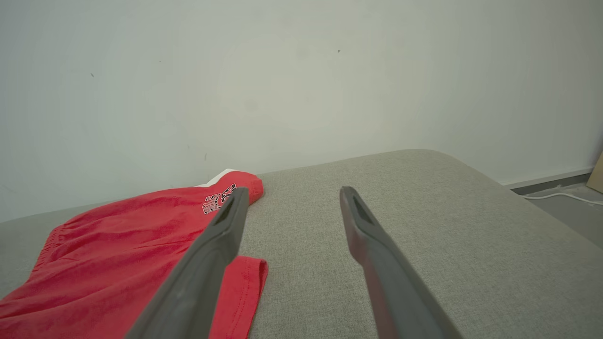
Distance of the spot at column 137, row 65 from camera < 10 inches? No
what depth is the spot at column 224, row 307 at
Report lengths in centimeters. About 20.5 centimeters
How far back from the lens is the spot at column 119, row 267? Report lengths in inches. About 9.7 inches
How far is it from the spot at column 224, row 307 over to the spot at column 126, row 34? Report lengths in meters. About 0.565 meters
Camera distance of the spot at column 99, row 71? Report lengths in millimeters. About 490 millimeters
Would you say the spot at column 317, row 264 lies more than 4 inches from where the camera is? Yes
